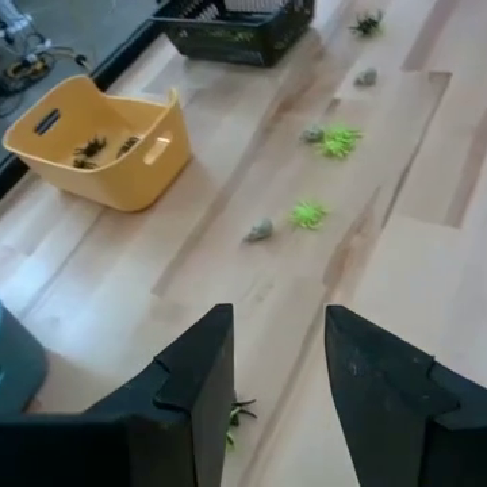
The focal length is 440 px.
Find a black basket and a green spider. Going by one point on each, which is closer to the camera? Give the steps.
Black basket: at (232, 31), depth: about 41.2 cm
Green spider: at (337, 144), depth: about 33.6 cm
Compare the depths: 33.6 < 41.2
Answer: green spider
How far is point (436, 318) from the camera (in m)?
0.238
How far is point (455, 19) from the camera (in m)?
0.394
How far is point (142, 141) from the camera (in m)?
0.317
